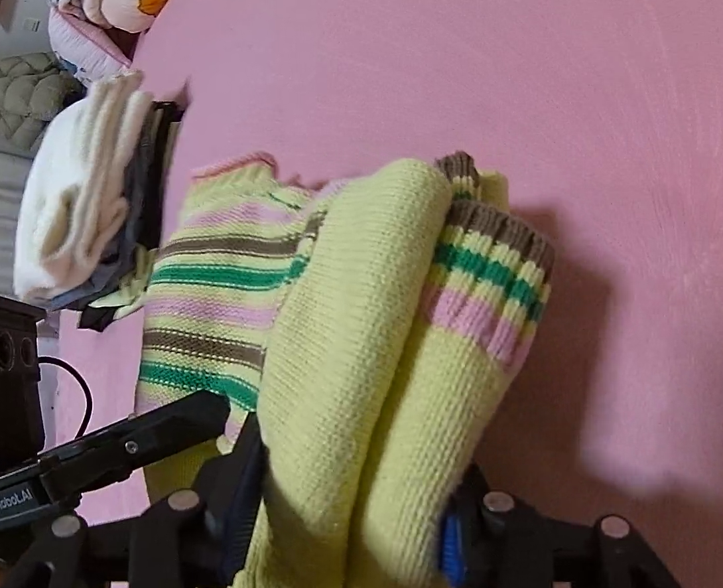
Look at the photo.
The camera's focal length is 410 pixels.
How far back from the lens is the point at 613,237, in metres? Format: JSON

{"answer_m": 0.118}

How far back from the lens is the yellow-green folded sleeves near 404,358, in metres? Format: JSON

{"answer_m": 0.089}

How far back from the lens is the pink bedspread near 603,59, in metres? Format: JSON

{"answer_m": 0.125}

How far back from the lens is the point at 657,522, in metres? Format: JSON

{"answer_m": 0.087}

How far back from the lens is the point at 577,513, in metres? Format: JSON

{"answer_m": 0.106}

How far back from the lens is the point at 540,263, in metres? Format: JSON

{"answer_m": 0.087}

